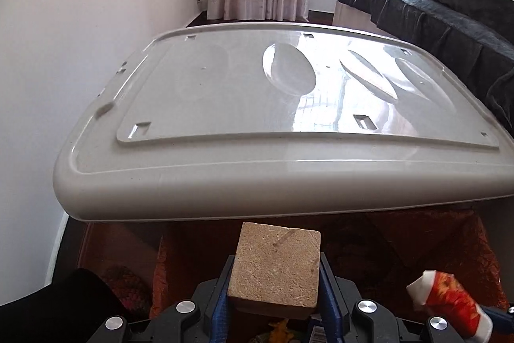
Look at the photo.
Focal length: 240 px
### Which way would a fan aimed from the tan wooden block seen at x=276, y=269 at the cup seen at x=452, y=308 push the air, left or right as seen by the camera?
right

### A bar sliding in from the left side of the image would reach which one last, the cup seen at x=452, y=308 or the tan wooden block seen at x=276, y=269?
the cup

